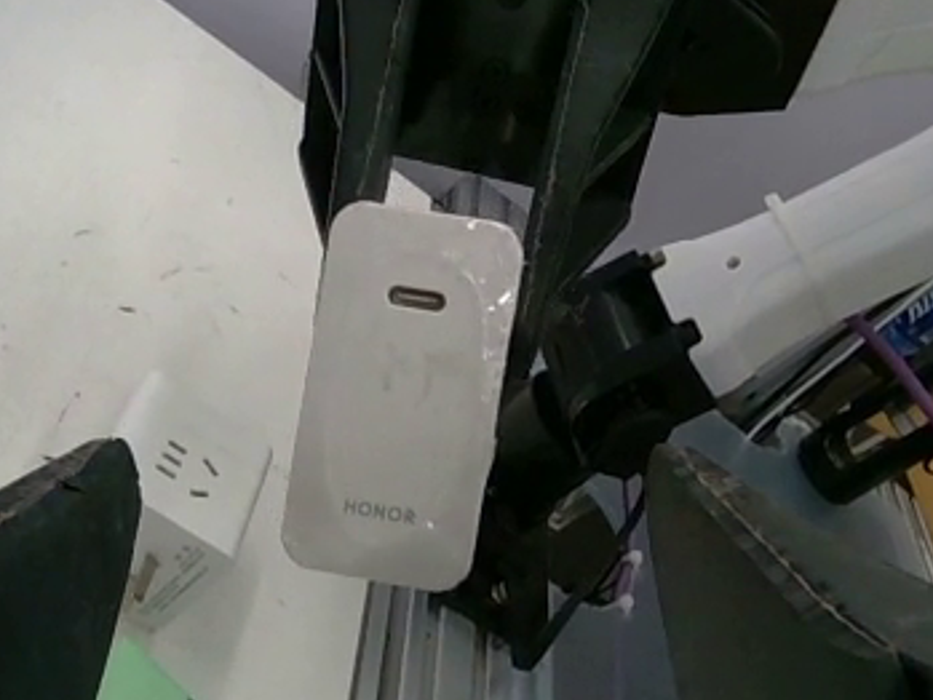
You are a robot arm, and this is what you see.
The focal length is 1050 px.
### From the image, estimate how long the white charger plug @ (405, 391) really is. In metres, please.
Best guess, 0.055 m.

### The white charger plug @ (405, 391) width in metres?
Best guess: 0.029 m.

